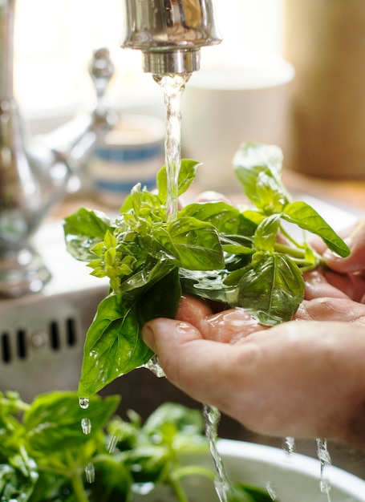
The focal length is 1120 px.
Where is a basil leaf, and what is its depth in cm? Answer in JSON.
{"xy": [124, 331], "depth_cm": 67.8}
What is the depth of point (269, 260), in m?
0.703
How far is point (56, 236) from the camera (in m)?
1.173
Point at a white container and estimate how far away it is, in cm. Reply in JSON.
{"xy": [233, 116], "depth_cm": 124.7}
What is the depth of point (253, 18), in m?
1.442
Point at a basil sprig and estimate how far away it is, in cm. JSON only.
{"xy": [194, 258], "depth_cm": 67.5}
